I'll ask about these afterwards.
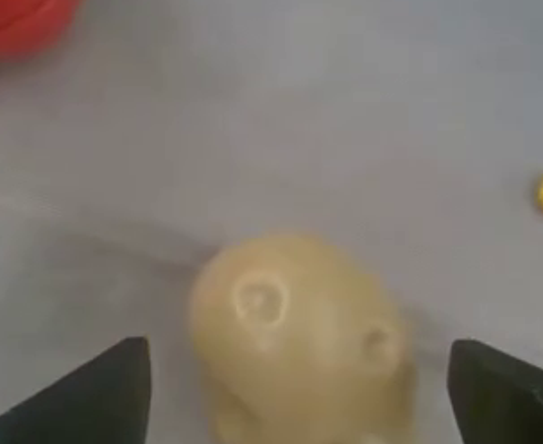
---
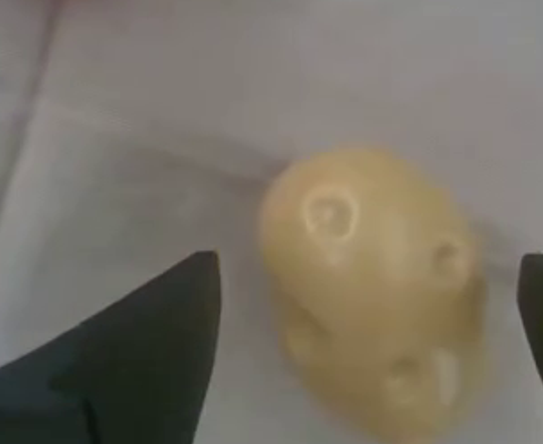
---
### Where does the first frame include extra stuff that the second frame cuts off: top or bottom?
top

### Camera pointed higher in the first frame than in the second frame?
yes

